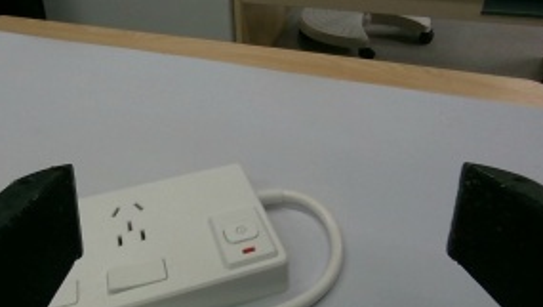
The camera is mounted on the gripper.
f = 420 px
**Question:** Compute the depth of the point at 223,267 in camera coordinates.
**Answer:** 8 inches

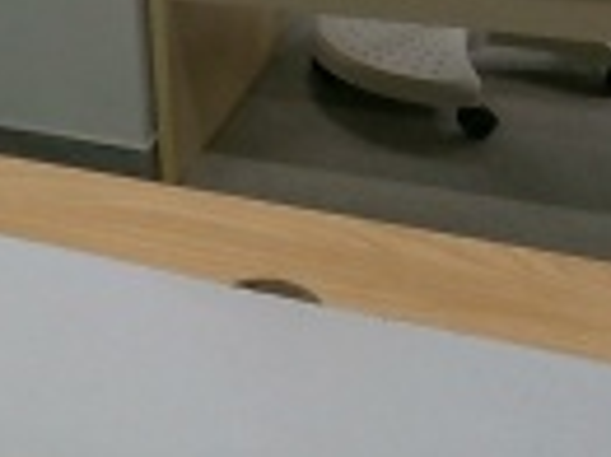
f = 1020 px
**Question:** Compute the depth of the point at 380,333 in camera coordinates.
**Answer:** 15 inches

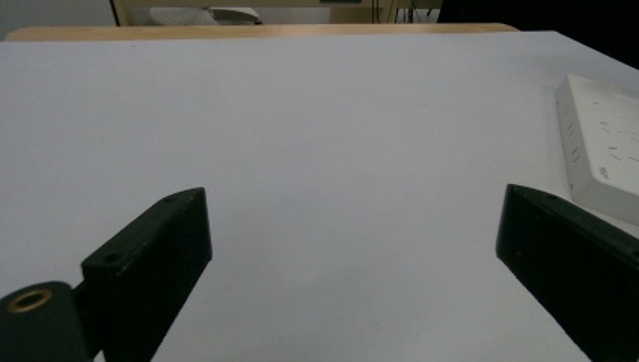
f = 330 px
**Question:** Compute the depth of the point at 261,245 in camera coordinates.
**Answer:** 7 inches

